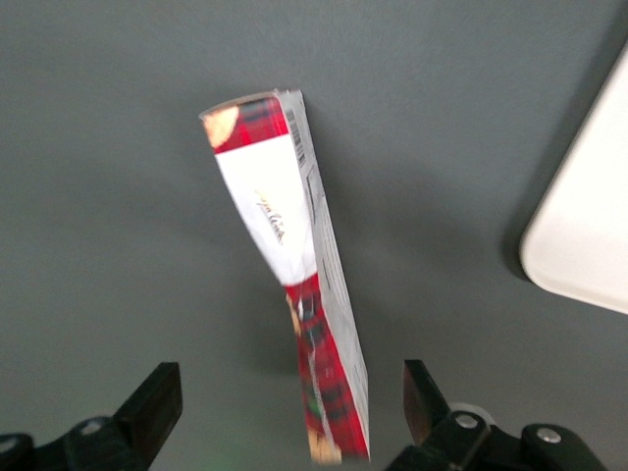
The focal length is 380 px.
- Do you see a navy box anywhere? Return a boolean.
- false
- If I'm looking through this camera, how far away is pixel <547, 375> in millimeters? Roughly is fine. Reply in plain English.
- The camera depth at pixel <547, 375> is 316 mm.
